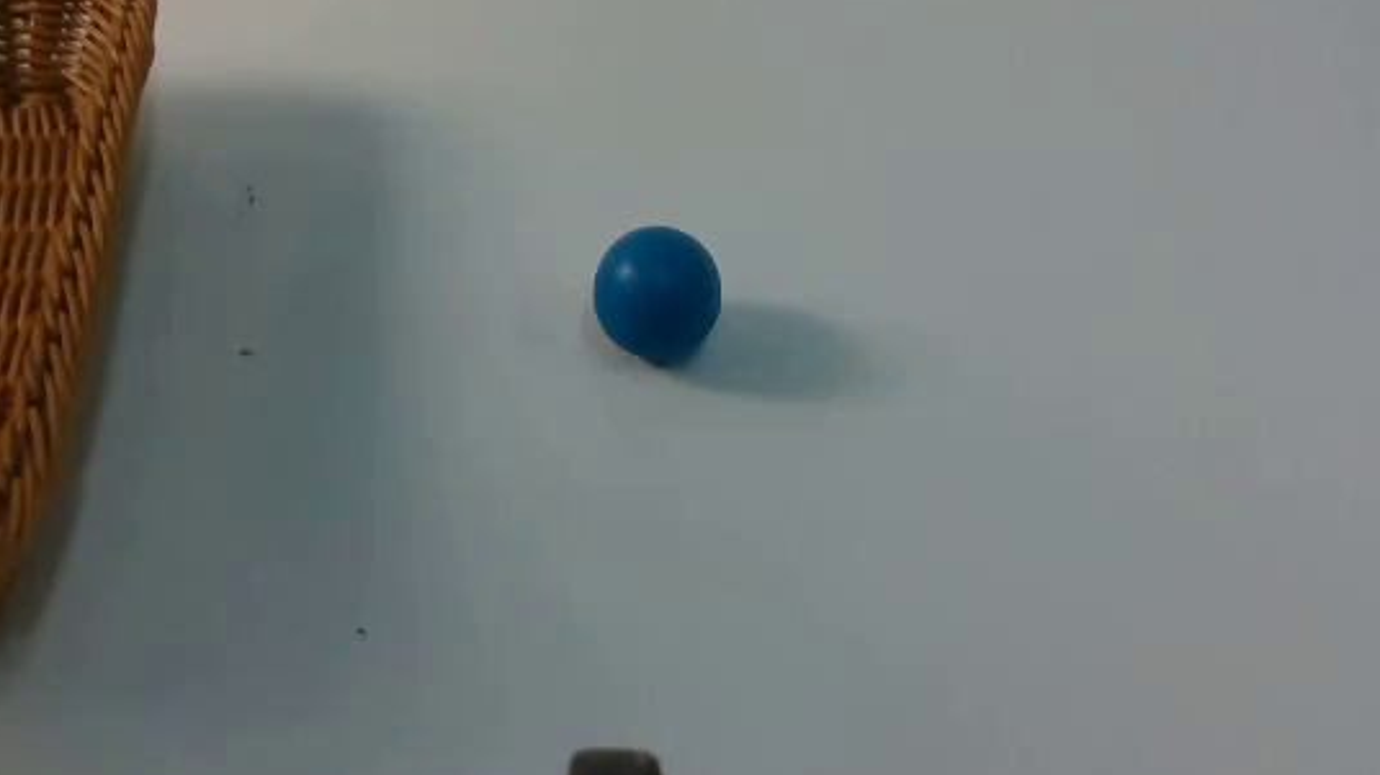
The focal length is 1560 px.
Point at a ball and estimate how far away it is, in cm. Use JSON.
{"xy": [657, 292], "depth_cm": 50.3}
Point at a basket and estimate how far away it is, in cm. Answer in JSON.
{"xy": [91, 166], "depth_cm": 52.5}
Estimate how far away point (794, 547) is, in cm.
48.4
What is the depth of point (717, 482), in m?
0.501
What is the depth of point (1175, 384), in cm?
53.3
